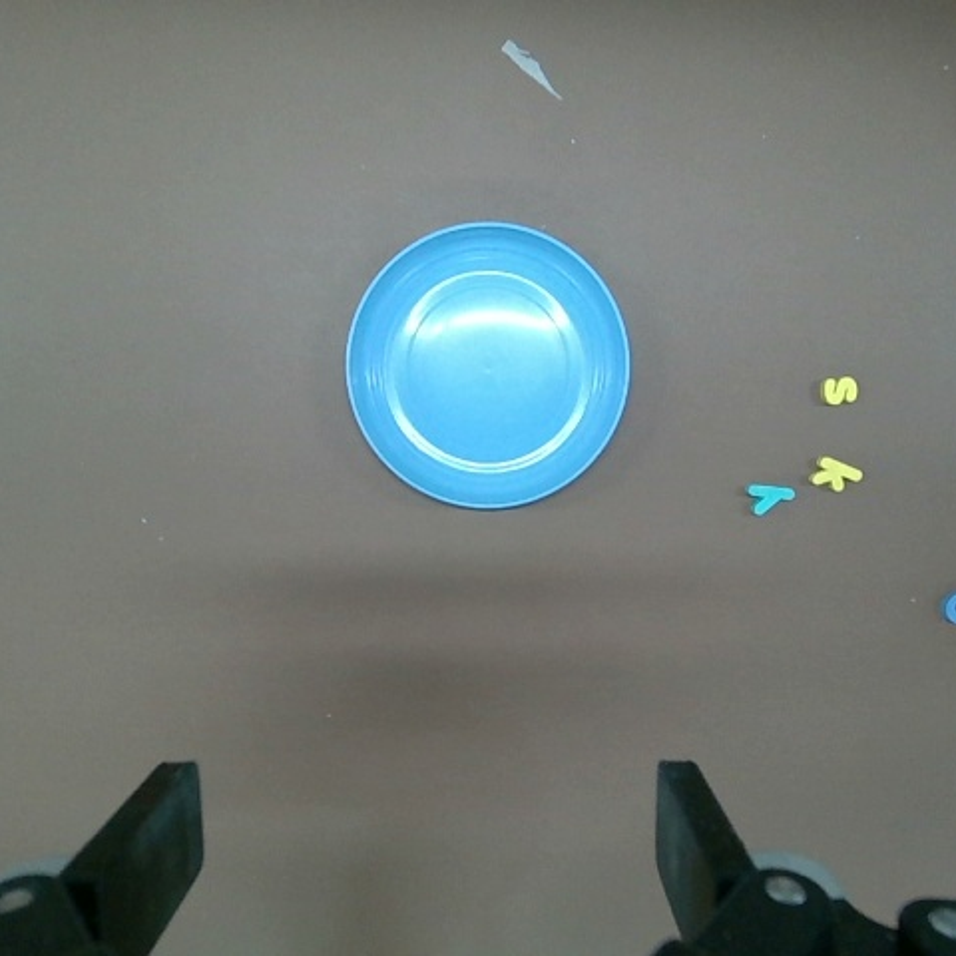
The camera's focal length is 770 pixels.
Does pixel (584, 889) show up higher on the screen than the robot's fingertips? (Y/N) N
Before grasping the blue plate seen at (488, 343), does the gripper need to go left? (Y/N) N
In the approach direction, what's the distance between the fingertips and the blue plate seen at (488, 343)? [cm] 40.1 cm
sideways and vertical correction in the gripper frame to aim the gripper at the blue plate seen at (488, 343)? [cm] right 1.6 cm, up 13.0 cm
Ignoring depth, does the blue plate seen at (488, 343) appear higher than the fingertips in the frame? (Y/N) Y
